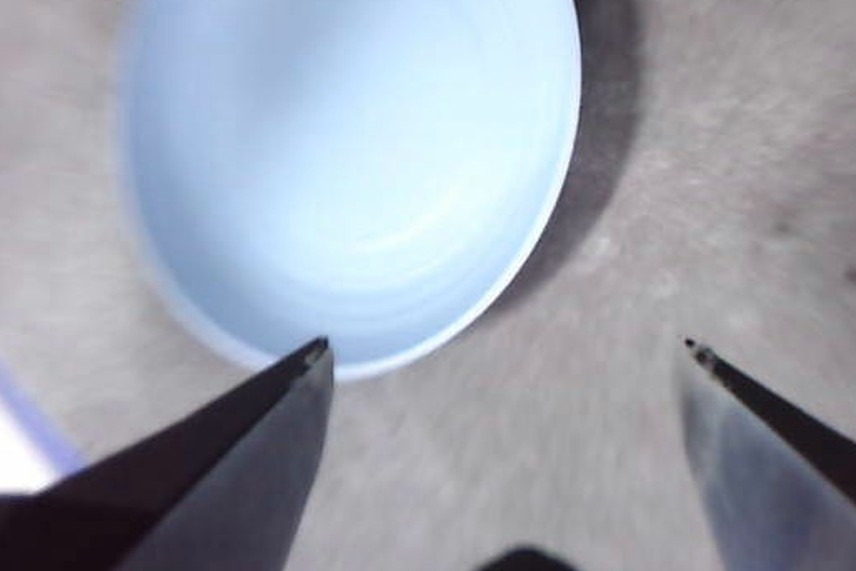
1. How much more must the gripper move forward for its fingers to be level with the blue plate at column 345, row 82?
The blue plate at column 345, row 82 is 0.175 metres ahead.
2. How far should the fingers shift up or down, in the wrist frame, to be in line with the blue plate at column 345, row 82?
Move 0.014 metres up.
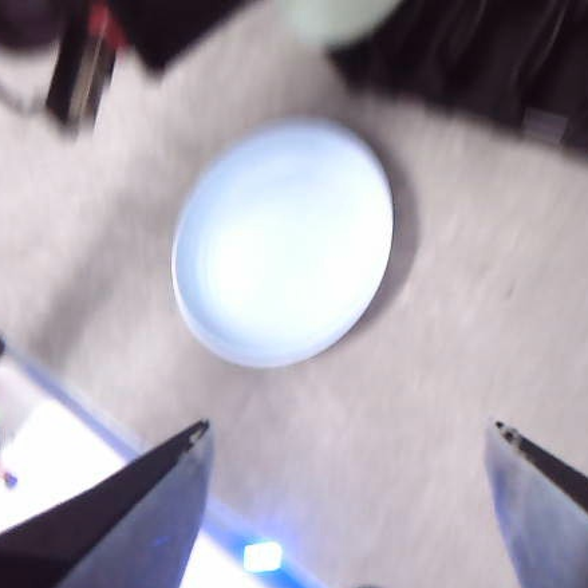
3. How much more must the gripper move forward for its fingers to be level with the rack at column 563, row 75?
The rack at column 563, row 75 is 0.351 metres ahead.
4. How far should the fingers shift up or down, in the wrist frame, to be in line with the rack at column 563, row 75?
Move 0.078 metres up.
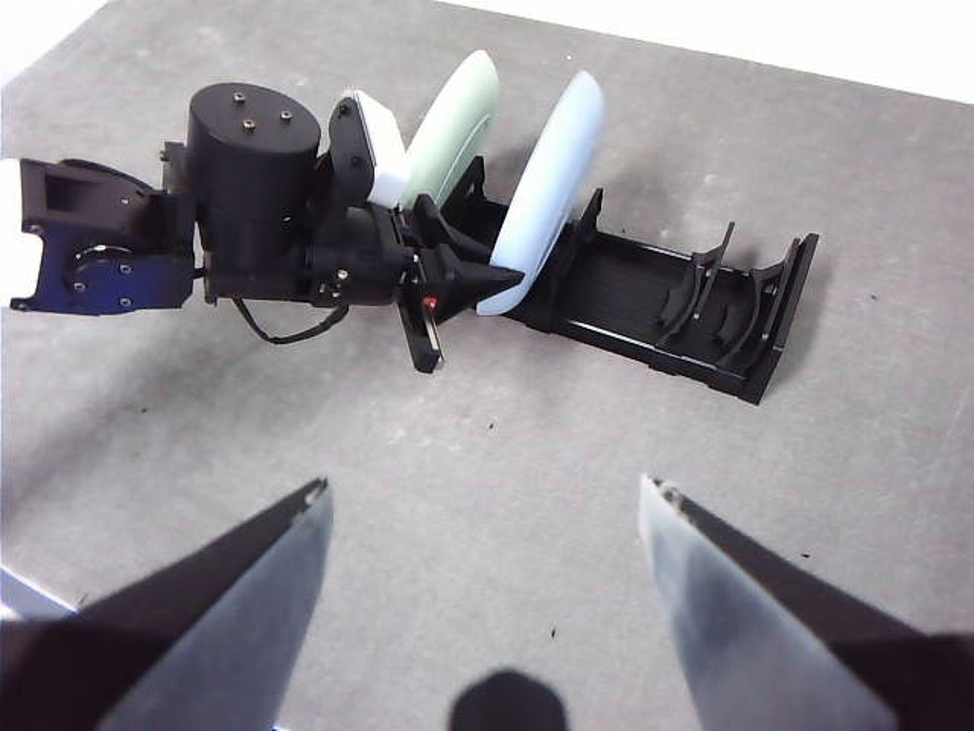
5. How much more must the gripper move forward for its fingers to be level with the green plate at column 454, row 128?
The green plate at column 454, row 128 is 0.416 metres ahead.
6. How far should the fingers shift up or down, in the wrist frame, to be in line with the green plate at column 454, row 128?
Move 0.051 metres up.
